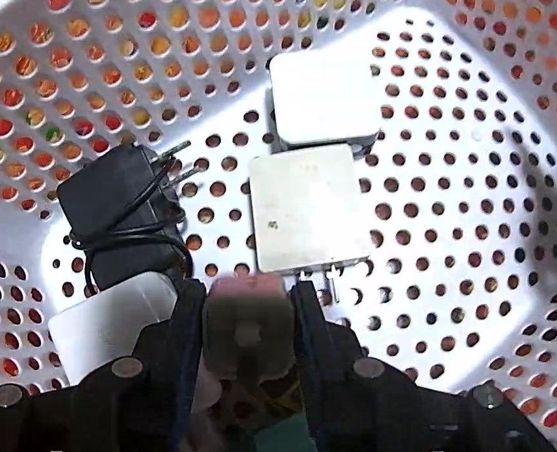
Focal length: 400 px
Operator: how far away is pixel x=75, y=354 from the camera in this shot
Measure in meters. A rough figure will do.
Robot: 0.14 meters.
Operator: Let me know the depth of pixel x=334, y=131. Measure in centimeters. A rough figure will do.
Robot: 16 centimeters.
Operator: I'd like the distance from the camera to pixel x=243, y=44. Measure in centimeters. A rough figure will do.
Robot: 17 centimeters.
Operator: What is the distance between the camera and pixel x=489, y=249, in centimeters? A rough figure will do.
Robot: 18 centimeters.
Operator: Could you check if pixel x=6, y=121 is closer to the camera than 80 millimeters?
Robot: No.
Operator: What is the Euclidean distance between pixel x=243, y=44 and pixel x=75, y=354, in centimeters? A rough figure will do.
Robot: 15 centimeters.
